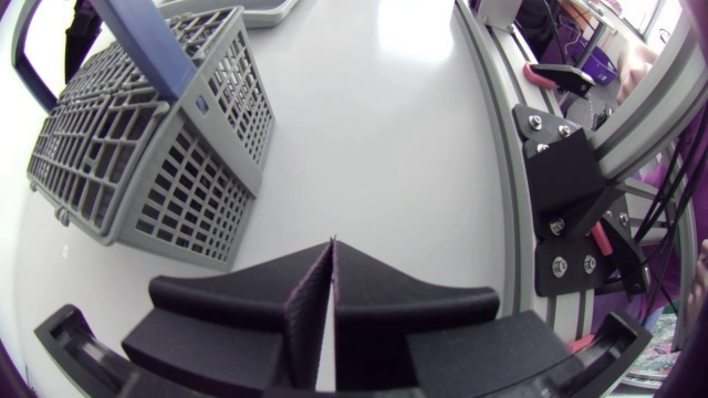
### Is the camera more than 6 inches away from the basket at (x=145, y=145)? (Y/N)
N.

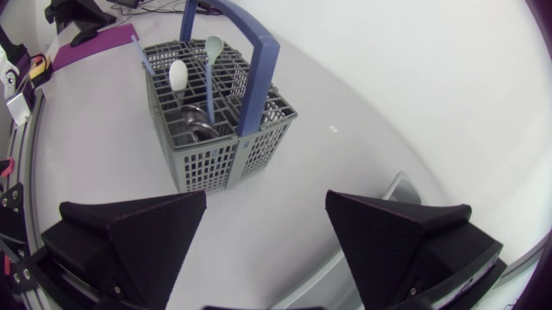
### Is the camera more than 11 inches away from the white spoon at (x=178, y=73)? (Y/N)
N.

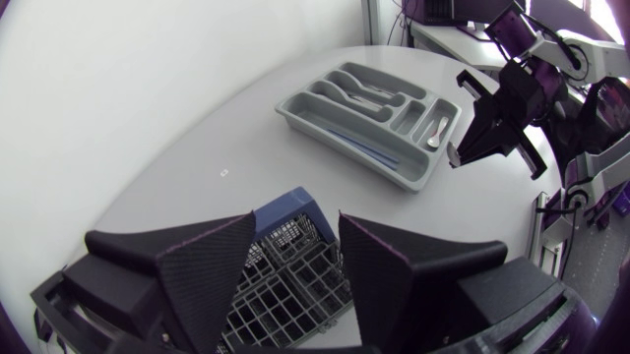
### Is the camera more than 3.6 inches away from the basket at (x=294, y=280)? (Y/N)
Y.

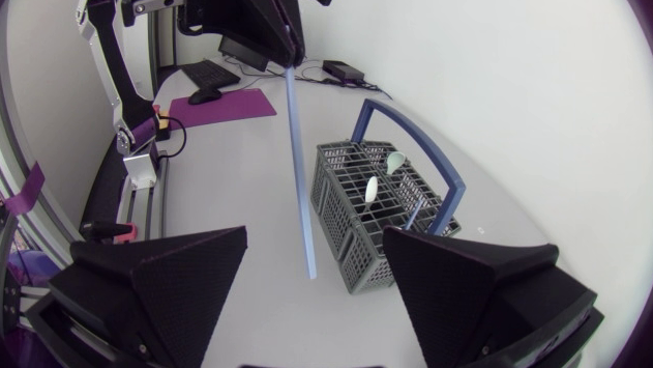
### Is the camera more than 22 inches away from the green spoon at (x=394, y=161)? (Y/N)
N.

